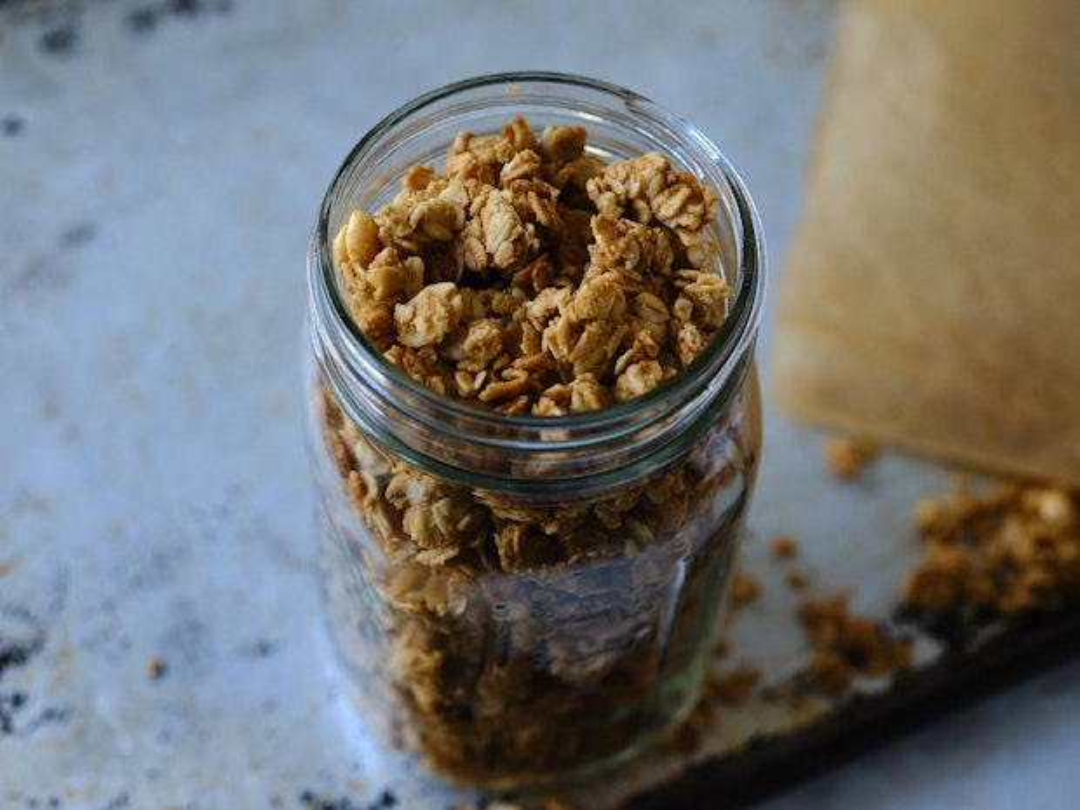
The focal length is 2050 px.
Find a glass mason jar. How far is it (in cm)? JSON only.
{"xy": [526, 492], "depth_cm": 37.0}
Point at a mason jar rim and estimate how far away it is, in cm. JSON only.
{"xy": [601, 417], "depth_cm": 35.7}
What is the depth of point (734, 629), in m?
0.496
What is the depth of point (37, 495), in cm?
50.0
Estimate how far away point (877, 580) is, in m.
0.503
